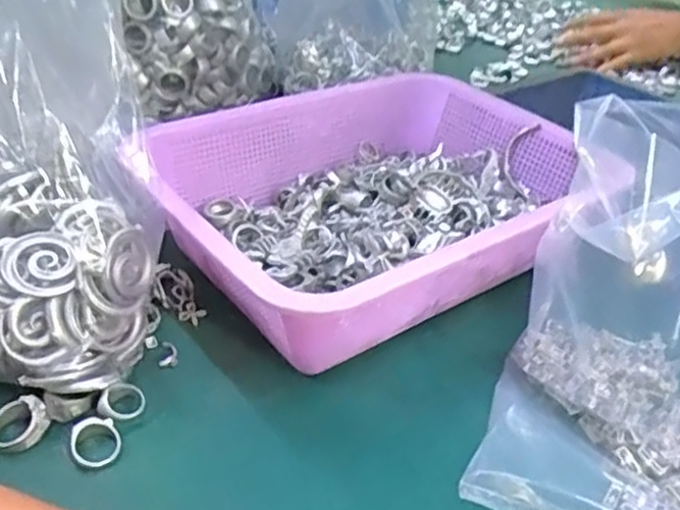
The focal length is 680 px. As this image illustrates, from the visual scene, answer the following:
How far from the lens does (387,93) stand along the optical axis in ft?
1.871

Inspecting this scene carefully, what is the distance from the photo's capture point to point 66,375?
0.345m

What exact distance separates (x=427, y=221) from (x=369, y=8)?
0.902ft

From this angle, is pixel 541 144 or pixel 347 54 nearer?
pixel 541 144

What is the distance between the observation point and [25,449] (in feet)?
1.103

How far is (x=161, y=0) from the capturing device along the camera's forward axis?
21.67 inches

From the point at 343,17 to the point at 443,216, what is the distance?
11.16 inches

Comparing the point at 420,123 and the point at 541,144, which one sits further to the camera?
the point at 420,123

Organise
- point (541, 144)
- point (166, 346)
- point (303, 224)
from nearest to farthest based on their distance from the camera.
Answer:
1. point (166, 346)
2. point (303, 224)
3. point (541, 144)

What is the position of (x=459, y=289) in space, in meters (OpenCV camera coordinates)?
(0.076, 0.022, 0.429)

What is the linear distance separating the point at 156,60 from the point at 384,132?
0.198 metres

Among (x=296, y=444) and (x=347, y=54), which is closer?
(x=296, y=444)

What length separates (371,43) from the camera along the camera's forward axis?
636 mm

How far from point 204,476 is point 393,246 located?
7.14 inches

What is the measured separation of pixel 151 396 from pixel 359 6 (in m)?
0.438

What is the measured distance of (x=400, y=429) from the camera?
15.06 inches

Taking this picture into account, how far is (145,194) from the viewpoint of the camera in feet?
1.241

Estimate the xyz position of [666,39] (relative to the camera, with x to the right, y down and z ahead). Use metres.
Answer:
(0.404, -0.267, 0.836)

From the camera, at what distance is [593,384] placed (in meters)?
0.373

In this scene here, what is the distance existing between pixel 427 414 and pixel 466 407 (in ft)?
0.076

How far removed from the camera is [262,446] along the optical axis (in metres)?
0.363

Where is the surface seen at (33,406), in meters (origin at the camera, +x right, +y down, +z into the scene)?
(-0.152, 0.075, 0.338)

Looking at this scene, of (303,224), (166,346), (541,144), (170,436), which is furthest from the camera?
(541,144)
